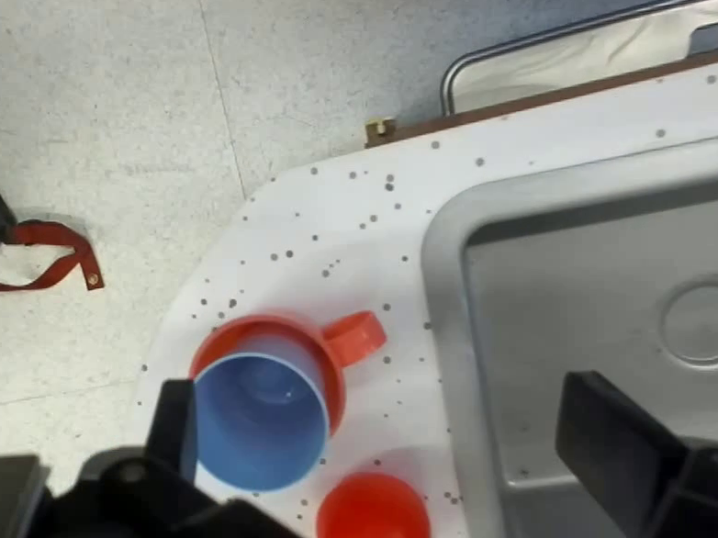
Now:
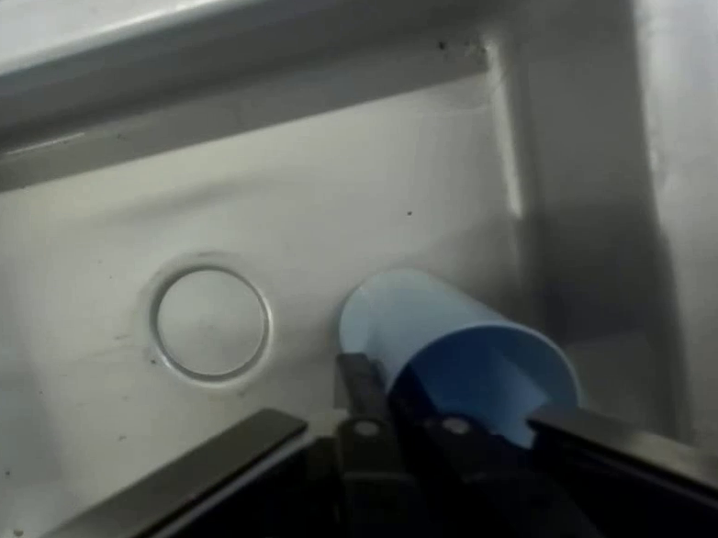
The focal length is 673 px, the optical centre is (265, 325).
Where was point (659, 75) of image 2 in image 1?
out of view
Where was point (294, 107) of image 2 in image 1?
out of view
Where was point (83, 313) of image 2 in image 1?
[610, 314]
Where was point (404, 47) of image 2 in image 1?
out of view
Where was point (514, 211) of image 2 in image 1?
out of view
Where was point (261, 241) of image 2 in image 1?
out of view
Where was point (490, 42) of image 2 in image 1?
out of view
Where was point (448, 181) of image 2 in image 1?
out of view
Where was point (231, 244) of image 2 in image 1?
out of view
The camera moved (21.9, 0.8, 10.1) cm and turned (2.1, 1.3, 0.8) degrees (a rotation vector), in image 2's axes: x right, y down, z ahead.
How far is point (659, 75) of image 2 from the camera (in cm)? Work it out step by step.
In image 1: out of view, so can't triangulate
Depth by eye: about 12.4 cm
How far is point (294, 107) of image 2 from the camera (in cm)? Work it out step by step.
In image 1: out of view, so can't triangulate
Depth by eye: about 20.3 cm
